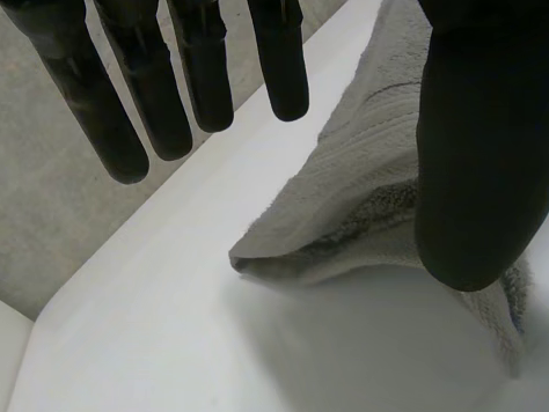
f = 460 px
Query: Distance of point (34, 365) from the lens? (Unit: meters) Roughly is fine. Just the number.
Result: 0.48
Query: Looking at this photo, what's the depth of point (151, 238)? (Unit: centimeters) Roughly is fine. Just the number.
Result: 51
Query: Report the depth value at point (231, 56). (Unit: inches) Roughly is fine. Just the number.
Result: 24
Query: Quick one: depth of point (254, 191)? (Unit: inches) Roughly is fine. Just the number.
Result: 17
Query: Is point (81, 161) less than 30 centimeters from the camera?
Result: No.
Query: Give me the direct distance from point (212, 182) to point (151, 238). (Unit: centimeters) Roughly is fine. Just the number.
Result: 9
